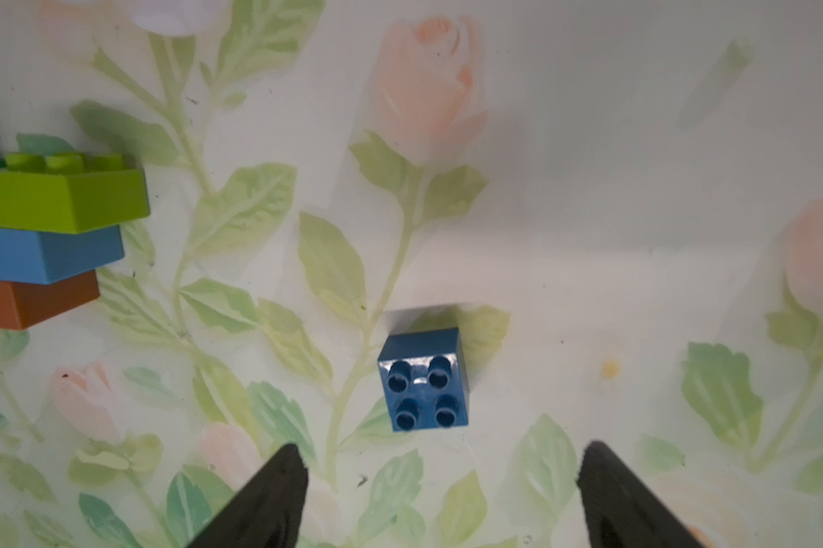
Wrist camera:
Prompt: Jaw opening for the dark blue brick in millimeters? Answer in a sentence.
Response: The physical width of the dark blue brick comes out to 33 mm.

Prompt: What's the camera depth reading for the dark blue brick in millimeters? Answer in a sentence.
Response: The distance between the camera and the dark blue brick comes out to 147 mm.

